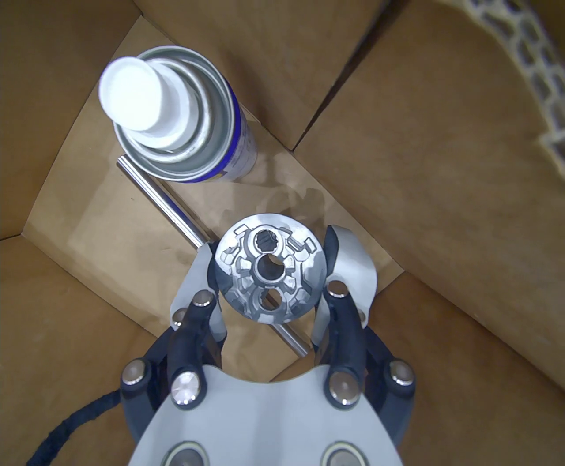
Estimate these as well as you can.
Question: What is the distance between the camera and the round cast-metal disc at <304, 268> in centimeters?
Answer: 10.5 cm

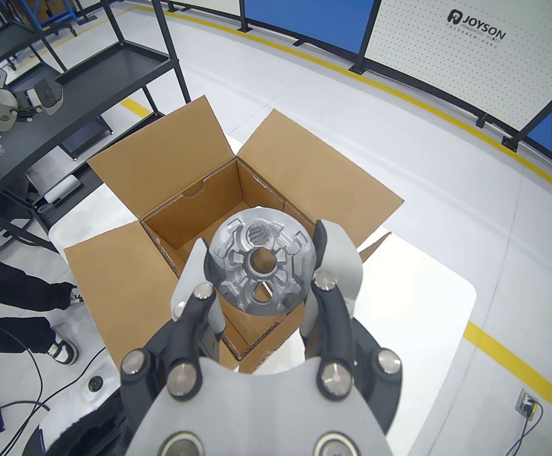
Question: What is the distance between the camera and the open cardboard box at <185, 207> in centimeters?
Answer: 44.2 cm

